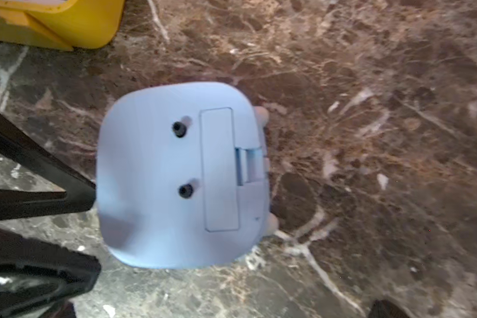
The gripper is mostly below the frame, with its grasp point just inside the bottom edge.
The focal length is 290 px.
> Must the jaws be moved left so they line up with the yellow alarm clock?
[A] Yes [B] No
[A] Yes
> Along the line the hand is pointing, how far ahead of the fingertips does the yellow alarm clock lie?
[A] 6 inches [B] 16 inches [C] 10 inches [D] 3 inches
[A] 6 inches
